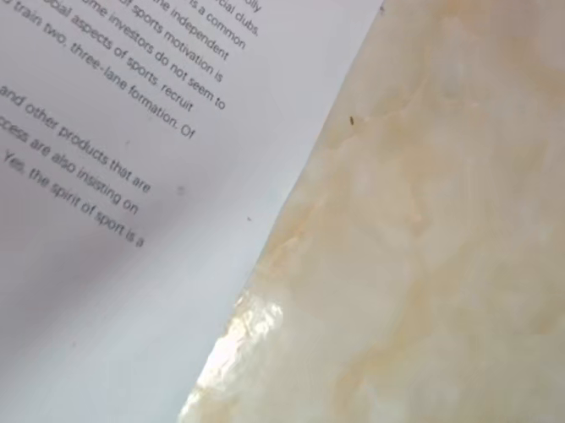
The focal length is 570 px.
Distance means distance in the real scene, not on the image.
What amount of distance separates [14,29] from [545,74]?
8.39 inches

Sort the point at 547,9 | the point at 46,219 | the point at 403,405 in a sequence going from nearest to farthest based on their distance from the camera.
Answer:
the point at 46,219 → the point at 403,405 → the point at 547,9

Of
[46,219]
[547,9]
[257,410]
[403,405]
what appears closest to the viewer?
[46,219]

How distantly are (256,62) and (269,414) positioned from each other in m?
0.102

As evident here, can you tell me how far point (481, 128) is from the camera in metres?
0.228

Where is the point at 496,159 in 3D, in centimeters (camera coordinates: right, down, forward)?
(8.5, -2.1, 23.3)

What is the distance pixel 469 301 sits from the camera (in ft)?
0.747

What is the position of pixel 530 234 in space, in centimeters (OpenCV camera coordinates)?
(10.2, 0.7, 24.6)

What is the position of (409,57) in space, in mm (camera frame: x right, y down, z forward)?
(46, -54, 207)

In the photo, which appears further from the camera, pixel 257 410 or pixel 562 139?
pixel 562 139

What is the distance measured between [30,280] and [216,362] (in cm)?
5.8

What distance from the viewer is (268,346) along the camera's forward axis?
182mm

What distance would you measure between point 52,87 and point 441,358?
16.3 cm

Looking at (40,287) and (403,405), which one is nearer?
(40,287)

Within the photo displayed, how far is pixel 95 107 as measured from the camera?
5.87 inches

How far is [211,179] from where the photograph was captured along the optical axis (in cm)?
16.8

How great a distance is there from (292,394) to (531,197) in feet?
0.429

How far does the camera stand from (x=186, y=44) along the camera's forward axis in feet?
0.530

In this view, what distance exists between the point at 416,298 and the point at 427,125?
5.9 centimetres

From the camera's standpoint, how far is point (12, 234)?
0.462ft

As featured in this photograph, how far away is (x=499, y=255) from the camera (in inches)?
9.29

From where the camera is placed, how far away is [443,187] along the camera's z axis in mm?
219

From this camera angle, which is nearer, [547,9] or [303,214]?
[303,214]
